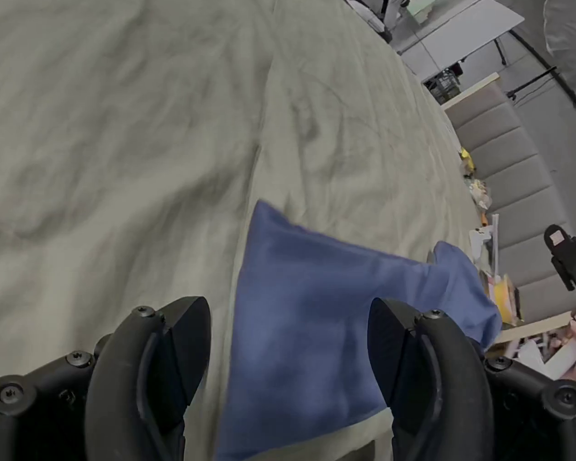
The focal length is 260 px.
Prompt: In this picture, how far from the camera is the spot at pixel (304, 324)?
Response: 15.8 cm

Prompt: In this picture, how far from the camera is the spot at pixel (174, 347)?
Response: 8.2 cm

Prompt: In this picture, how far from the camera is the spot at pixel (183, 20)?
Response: 16.3 cm

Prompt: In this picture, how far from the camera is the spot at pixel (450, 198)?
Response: 55.4 cm

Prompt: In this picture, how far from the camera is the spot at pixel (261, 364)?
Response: 13.5 cm

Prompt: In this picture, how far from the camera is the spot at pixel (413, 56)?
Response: 258.3 cm

